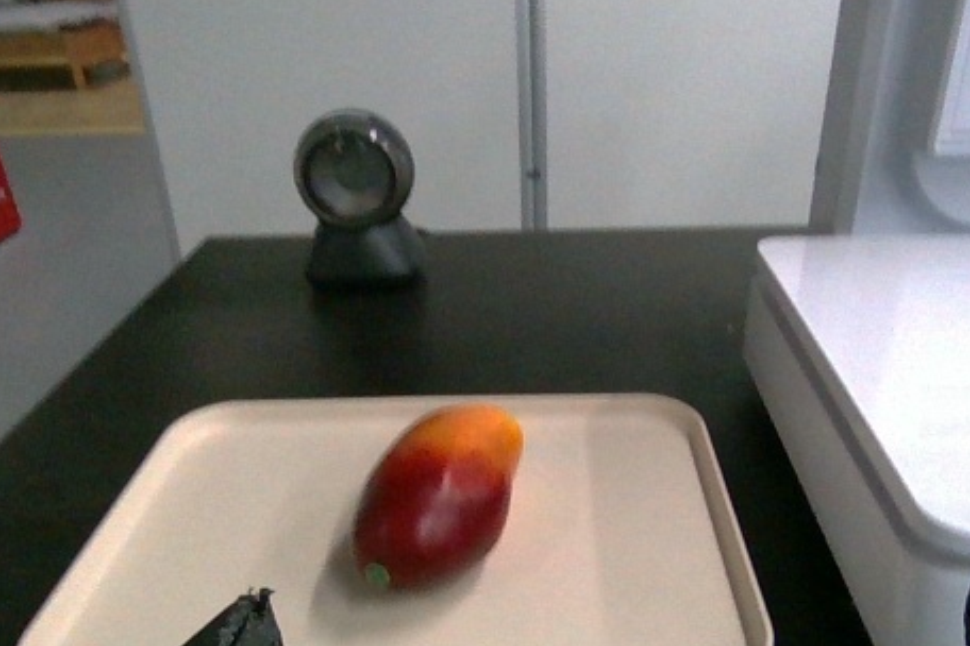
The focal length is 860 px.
* **estimated depth of the beige tray (metres):** 0.379
* **the mango lateral side:** left
* **the mango distance from viewpoint (metres):** 0.356
* **lateral correction for the beige tray:** right
